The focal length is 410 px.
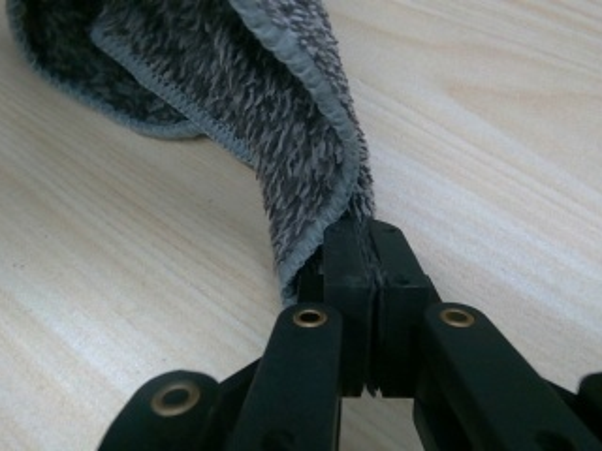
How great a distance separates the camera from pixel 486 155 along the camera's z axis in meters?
0.127

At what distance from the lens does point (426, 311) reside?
0.228ft

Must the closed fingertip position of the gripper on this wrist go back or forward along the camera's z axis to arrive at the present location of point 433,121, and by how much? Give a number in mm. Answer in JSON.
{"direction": "forward", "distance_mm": 21}

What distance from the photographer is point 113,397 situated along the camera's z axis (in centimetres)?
10.8

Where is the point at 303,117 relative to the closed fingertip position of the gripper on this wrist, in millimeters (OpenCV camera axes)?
(-14, -36, 1)

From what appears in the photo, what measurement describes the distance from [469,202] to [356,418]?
2.73 inches

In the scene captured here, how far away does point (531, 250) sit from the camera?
0.113m

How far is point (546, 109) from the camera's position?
0.431ft

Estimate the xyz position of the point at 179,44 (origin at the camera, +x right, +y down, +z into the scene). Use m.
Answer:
(-0.040, -0.061, 0.138)

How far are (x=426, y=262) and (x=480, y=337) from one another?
0.053m

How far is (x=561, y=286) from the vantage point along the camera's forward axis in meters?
0.108

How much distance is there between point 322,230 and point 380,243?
13mm

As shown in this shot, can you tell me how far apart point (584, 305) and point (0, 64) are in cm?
21.5

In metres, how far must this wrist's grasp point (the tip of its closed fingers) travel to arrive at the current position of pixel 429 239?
0.023

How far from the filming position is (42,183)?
0.137 meters

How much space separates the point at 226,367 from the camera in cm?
10.9

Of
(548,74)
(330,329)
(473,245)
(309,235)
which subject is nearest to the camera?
(330,329)

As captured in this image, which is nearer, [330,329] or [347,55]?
[330,329]

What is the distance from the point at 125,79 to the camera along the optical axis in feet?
0.483

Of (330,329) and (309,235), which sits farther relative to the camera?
(309,235)

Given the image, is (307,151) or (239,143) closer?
(307,151)

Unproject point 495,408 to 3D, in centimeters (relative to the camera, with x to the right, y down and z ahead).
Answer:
(2.4, 2.3, 4.9)

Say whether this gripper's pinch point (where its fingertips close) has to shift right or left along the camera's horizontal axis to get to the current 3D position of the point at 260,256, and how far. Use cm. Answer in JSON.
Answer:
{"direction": "left", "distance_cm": 2.7}

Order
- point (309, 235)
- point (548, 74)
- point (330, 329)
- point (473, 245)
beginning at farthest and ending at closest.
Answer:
point (548, 74) > point (473, 245) > point (309, 235) > point (330, 329)

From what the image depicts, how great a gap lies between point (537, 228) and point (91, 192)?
13.8 centimetres

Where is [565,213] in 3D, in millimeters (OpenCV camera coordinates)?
(78, -4, 117)

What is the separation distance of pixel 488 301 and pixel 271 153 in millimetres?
70
